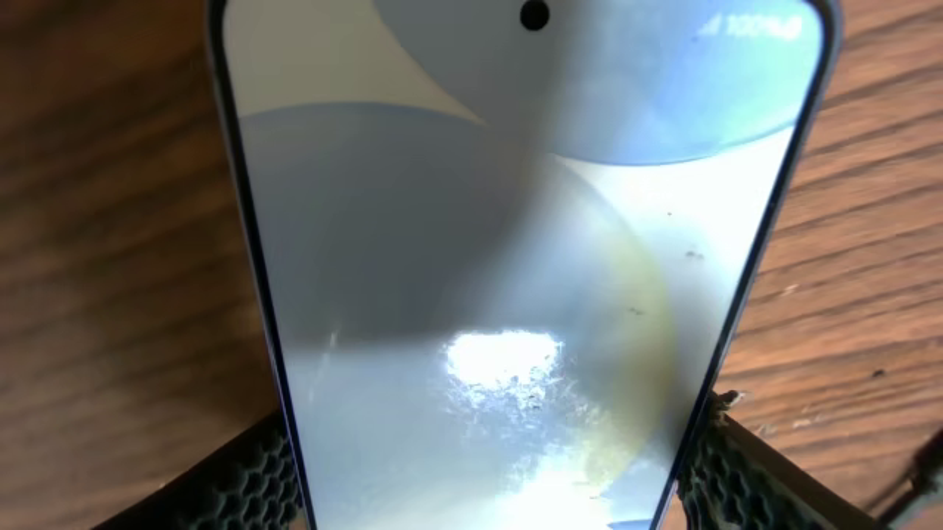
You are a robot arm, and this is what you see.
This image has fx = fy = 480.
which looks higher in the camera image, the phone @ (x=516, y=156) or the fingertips the phone @ (x=516, y=156)
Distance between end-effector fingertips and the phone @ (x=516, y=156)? about 5.8cm
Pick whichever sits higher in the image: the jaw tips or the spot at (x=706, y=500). the jaw tips
